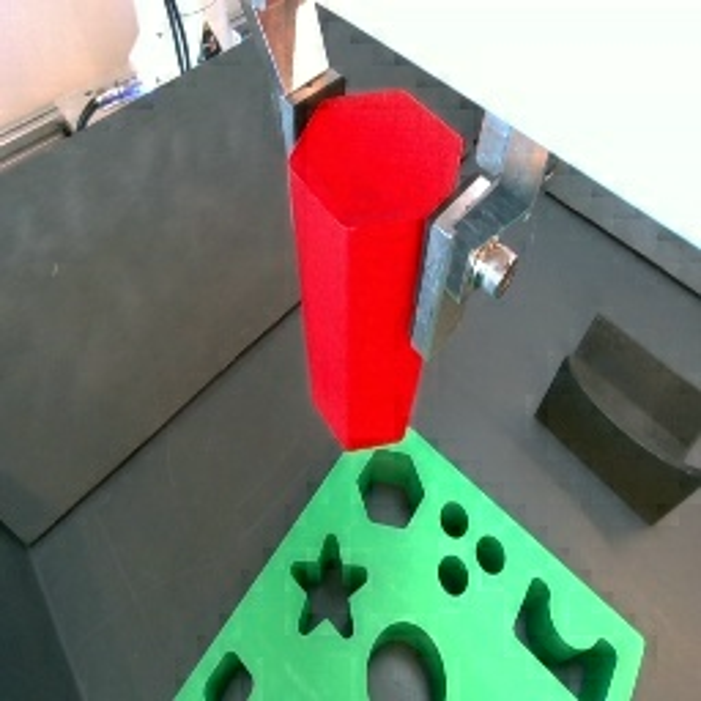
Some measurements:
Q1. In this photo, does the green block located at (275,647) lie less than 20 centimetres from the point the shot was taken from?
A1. no

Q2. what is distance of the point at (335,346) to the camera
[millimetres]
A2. 148 millimetres

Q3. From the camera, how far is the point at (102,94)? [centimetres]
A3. 70.6 centimetres

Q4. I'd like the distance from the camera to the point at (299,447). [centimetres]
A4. 41.0 centimetres

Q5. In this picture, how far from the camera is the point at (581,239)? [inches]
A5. 21.2 inches

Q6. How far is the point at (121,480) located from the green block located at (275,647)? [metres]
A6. 0.201 metres

